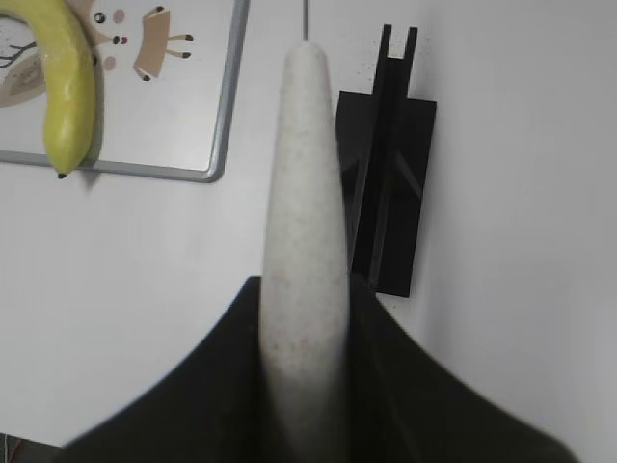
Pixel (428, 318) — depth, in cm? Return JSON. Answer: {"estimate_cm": 35.9}
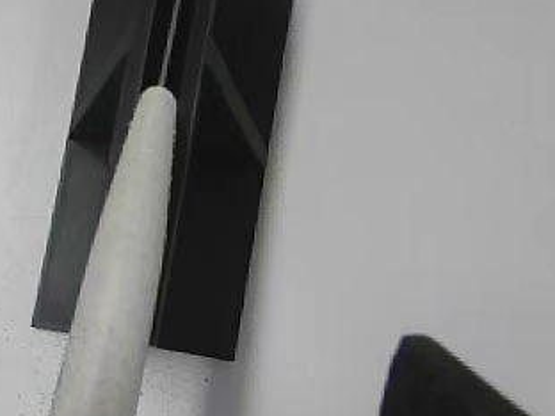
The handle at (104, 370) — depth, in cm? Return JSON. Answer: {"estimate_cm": 18.4}
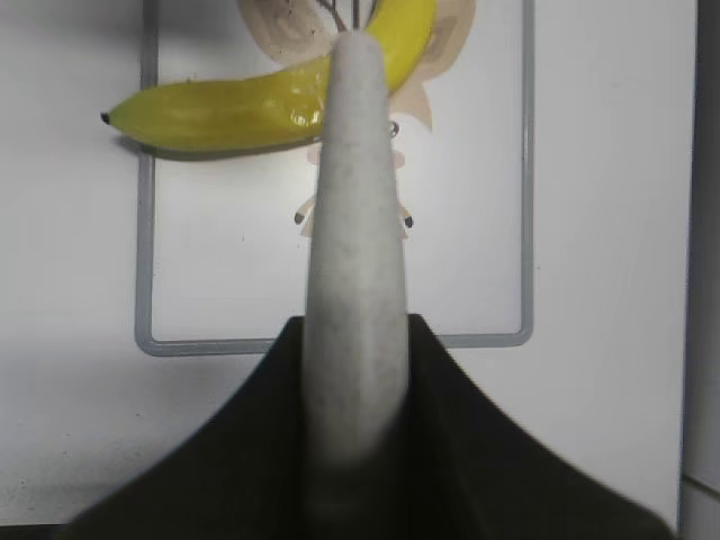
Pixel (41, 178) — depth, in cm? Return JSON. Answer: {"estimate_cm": 28.0}
